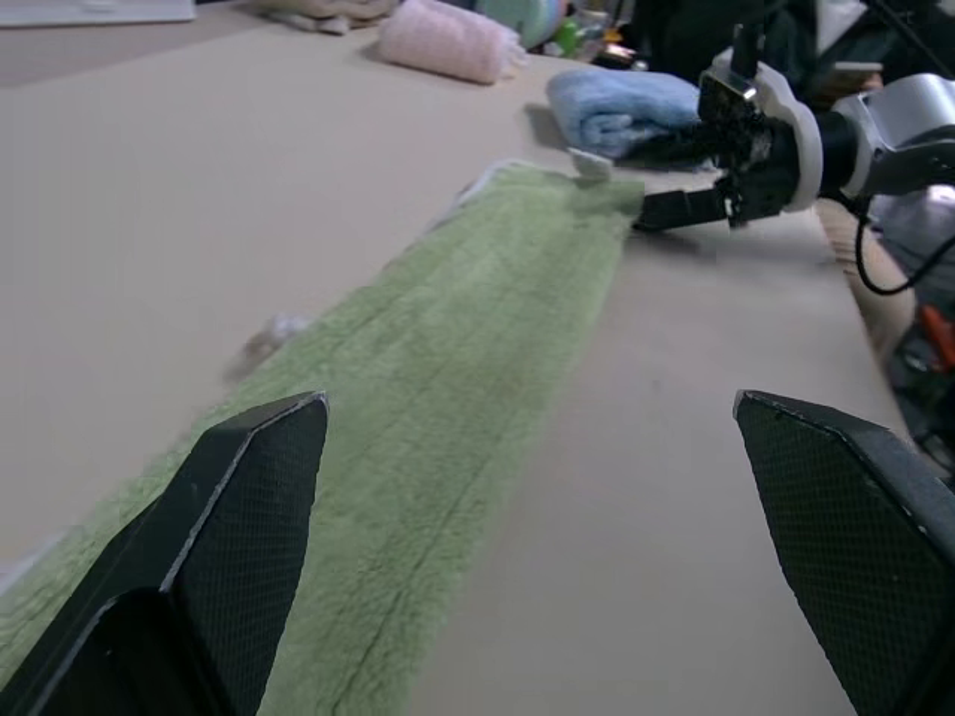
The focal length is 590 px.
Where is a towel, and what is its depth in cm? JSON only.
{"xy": [433, 36], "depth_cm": 59.2}
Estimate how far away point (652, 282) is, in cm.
33.2
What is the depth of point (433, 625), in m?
0.155
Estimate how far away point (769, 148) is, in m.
0.353
